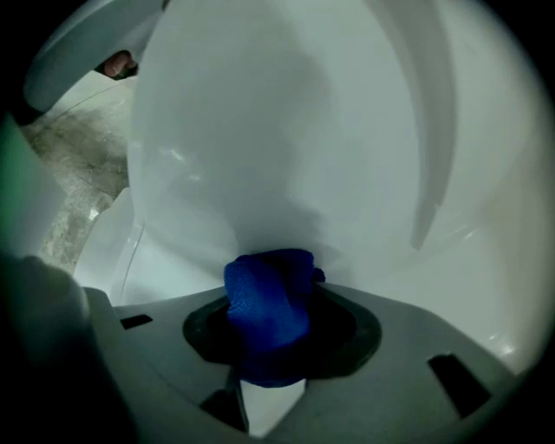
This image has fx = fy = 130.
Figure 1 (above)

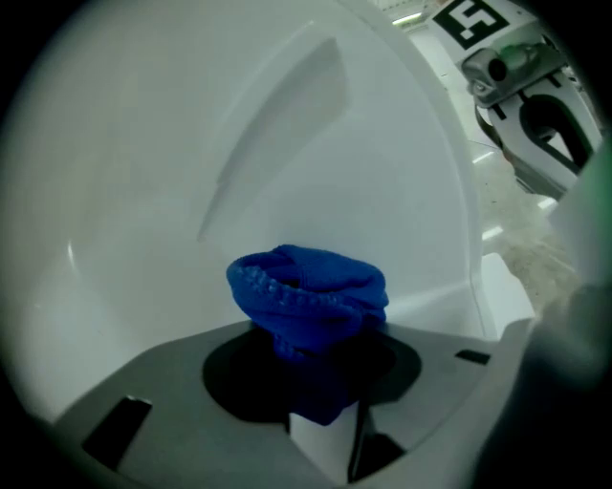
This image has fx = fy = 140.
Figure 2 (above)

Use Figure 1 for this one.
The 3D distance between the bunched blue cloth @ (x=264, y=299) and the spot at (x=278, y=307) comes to 9 mm.
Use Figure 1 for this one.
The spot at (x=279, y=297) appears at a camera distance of 64 mm.
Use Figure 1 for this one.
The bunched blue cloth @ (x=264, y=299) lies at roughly 60 mm from the camera.
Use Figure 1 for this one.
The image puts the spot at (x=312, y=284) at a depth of 87 mm.
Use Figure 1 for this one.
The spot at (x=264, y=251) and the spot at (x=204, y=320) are 54 mm apart.
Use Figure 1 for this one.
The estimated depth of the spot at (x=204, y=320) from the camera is 45 mm.
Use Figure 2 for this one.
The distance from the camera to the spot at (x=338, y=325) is 65 mm.
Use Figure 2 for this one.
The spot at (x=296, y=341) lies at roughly 63 mm from the camera.
